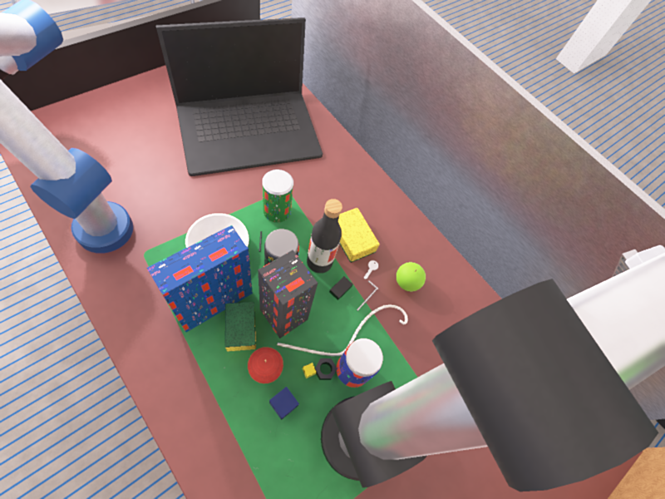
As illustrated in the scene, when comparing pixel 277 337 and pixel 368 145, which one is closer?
pixel 277 337

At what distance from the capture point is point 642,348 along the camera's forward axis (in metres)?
0.31

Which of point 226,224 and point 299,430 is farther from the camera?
point 226,224

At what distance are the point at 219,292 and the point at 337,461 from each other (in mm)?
370

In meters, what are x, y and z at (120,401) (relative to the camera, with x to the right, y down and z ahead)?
(-0.695, 0.496, 1.349)

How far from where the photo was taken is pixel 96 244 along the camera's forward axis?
852 millimetres

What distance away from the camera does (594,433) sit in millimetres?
256

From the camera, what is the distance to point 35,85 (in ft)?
3.23

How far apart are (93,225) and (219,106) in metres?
0.47

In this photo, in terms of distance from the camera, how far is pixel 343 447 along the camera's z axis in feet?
2.36

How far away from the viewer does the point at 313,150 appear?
1.08 m

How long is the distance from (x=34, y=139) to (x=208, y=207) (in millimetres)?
369

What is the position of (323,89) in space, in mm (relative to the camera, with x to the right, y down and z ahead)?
(-29, -537, 1384)

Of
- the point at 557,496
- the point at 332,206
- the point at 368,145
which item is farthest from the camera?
the point at 368,145

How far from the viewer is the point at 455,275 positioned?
97.6cm

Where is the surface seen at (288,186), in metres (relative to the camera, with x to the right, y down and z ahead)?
(-0.093, -0.134, 0.878)

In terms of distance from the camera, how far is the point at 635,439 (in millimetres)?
257

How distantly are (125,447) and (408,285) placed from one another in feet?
3.46

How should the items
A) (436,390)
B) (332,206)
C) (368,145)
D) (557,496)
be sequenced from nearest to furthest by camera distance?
(436,390) < (332,206) < (557,496) < (368,145)

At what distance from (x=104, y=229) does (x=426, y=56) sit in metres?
0.81

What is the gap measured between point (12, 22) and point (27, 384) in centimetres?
112.6

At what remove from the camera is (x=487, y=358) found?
291 mm

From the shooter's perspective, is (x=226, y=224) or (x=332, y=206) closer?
(x=332, y=206)
